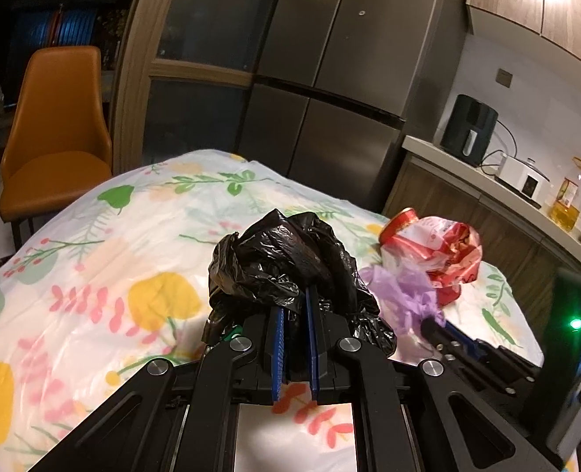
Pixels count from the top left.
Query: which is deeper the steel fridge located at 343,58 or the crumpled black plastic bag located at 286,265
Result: steel fridge
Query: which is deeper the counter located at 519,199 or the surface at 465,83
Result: surface at 465,83
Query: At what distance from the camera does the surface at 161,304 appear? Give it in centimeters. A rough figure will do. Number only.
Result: 19
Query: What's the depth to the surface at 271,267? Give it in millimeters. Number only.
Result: 112
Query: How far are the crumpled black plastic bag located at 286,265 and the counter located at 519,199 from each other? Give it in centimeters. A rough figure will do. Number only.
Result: 93
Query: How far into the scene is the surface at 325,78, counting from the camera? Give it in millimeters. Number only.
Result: 860
